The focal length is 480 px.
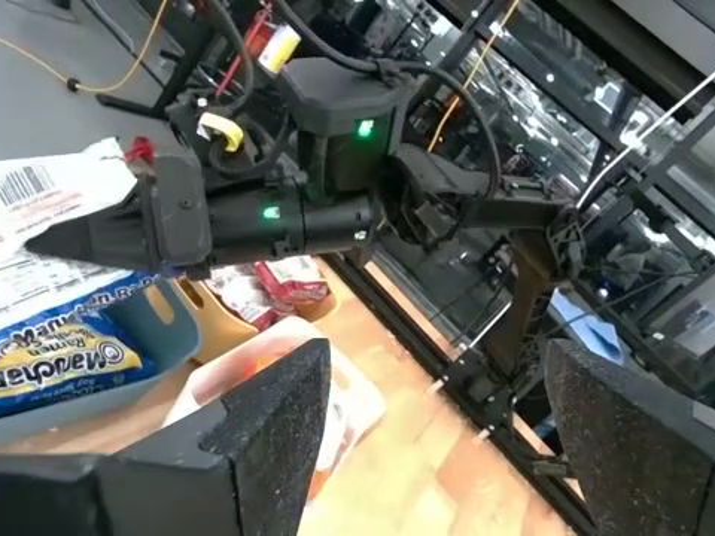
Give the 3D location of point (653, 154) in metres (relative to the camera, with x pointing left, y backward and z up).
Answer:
(-1.858, -2.889, 0.716)

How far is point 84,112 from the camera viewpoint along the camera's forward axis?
232.0cm

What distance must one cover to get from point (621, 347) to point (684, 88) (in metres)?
2.157

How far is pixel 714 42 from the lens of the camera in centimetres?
246.3

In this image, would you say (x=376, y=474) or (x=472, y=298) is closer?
(x=376, y=474)

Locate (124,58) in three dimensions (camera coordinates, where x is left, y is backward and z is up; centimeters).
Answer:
(140.8, -302.5, 127.1)

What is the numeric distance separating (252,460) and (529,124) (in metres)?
3.497

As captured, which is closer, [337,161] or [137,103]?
[337,161]

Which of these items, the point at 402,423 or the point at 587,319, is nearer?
the point at 402,423

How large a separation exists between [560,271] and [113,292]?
0.440m

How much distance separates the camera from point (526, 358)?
0.719 metres

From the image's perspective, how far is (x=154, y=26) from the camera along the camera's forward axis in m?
3.481

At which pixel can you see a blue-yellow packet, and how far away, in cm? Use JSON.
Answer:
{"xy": [14, 283], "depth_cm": 29.0}

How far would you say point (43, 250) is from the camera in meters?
0.292

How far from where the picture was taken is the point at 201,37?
8.887ft

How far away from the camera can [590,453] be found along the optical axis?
0.269ft

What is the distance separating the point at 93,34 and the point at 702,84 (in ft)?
11.666

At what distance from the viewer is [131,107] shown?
102.83 inches
